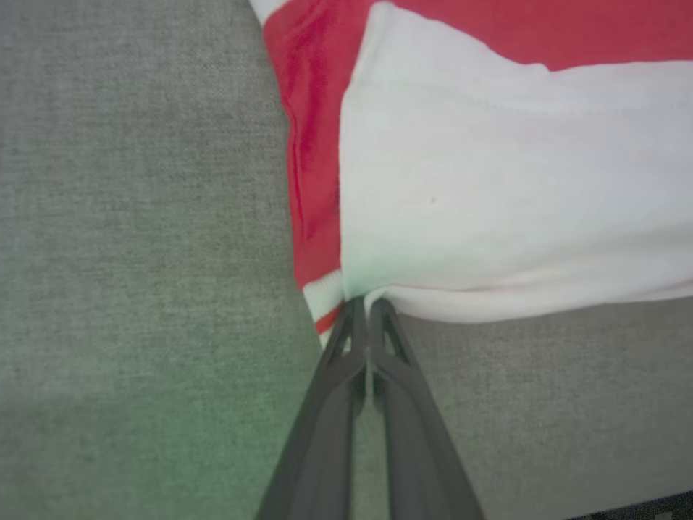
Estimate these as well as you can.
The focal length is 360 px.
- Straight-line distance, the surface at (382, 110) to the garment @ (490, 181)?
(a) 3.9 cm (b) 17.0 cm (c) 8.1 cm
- (a) 3.9 cm
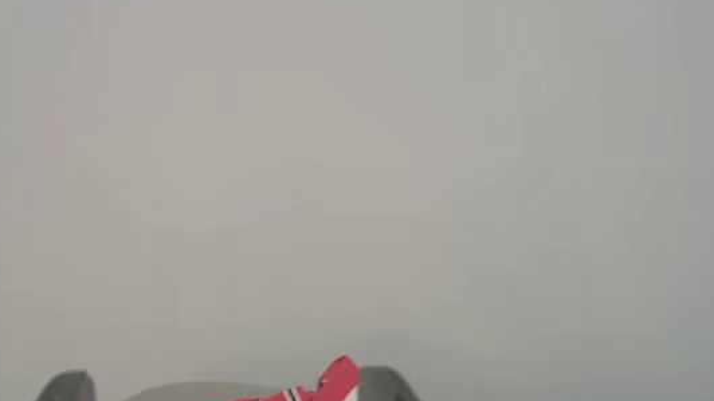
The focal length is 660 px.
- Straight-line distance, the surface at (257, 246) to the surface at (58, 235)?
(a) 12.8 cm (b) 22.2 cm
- (b) 22.2 cm
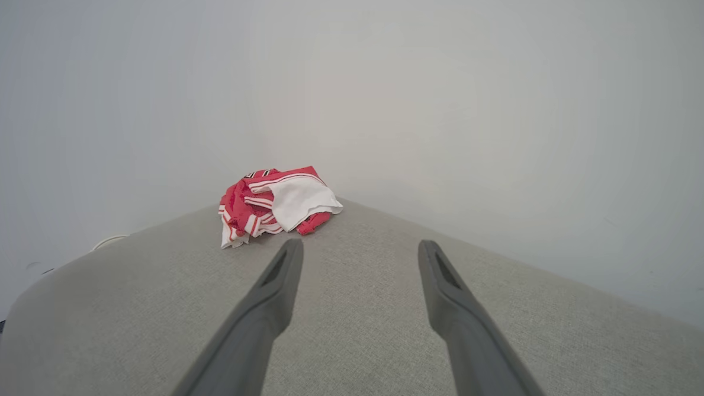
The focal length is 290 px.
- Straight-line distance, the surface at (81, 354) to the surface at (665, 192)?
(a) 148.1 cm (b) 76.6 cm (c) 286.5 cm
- (b) 76.6 cm
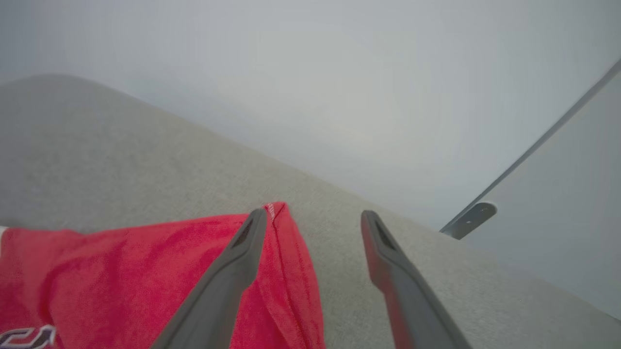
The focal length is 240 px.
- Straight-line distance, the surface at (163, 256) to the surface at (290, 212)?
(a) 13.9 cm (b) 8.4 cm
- (a) 13.9 cm
